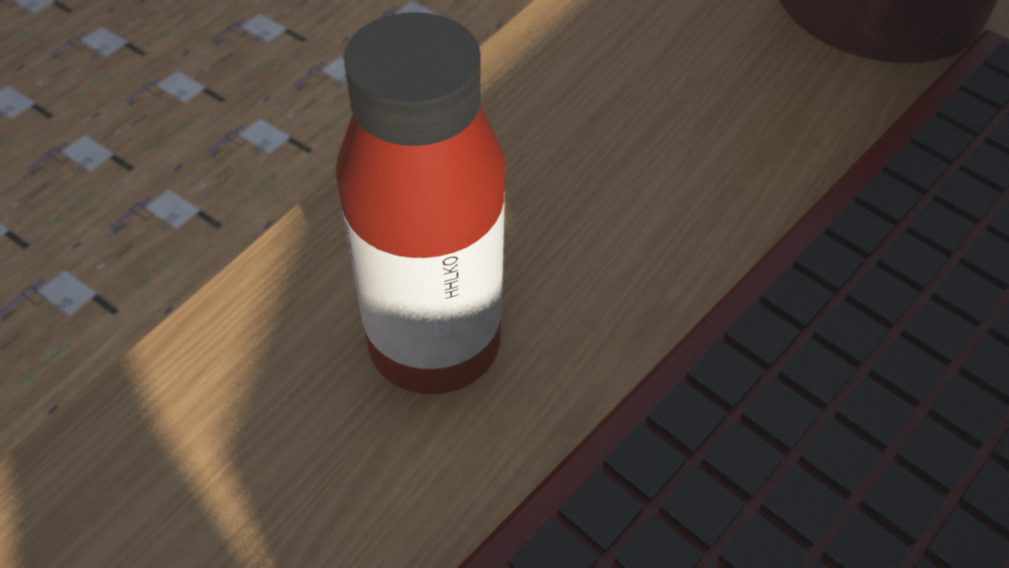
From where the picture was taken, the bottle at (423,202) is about 0.216 m away.
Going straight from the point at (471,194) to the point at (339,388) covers 0.092 m.
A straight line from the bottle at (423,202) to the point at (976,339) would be 0.177 m long.
